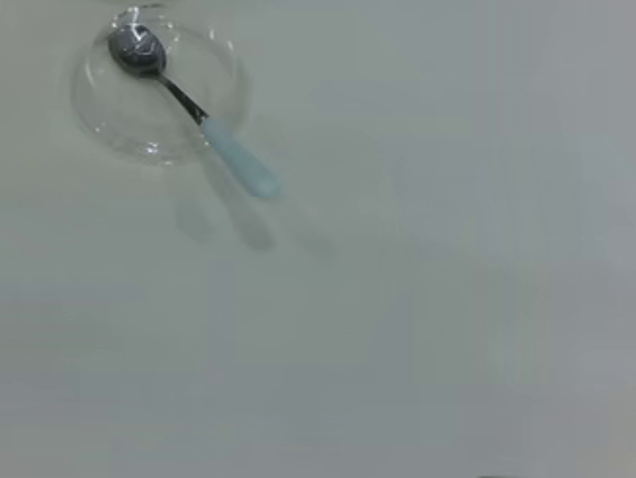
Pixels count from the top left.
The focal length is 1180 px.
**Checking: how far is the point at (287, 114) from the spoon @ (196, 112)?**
The direct distance between the point at (287, 114) and the spoon @ (196, 112) works out to 0.045 m.

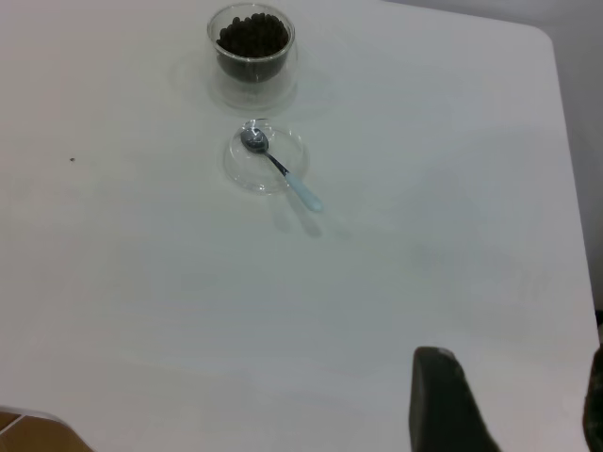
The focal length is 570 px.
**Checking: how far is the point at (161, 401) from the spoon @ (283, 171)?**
The direct distance between the point at (161, 401) and the spoon @ (283, 171) works out to 0.244 m.

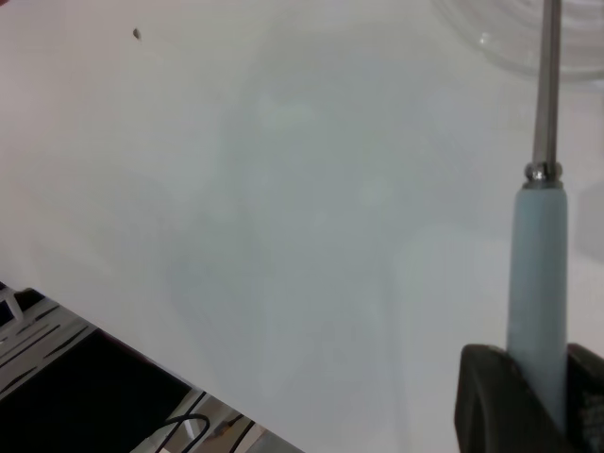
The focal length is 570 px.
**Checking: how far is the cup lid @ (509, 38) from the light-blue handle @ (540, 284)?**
The direct distance between the cup lid @ (509, 38) and the light-blue handle @ (540, 284) works out to 0.070 m.

